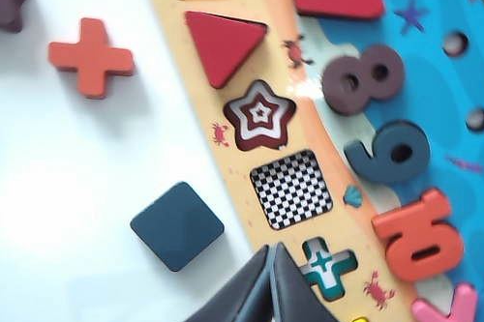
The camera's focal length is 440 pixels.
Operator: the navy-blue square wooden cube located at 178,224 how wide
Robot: 32 mm
